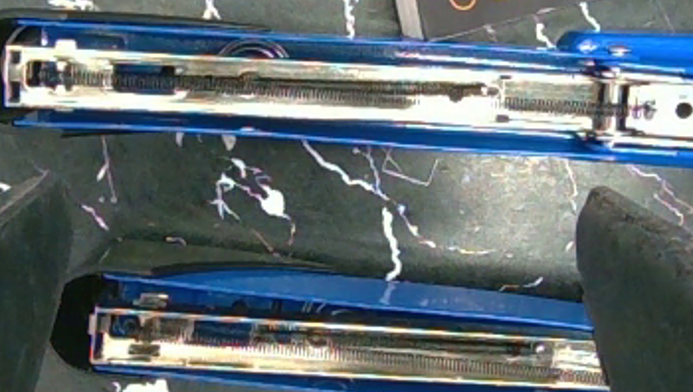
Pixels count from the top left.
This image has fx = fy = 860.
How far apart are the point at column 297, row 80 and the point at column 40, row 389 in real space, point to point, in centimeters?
10.7 cm
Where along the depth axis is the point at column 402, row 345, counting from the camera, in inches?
8.0 in
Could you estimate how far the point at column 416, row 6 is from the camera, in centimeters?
18.4 cm
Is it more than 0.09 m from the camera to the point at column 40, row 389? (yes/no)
yes
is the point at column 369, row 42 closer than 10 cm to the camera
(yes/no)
no
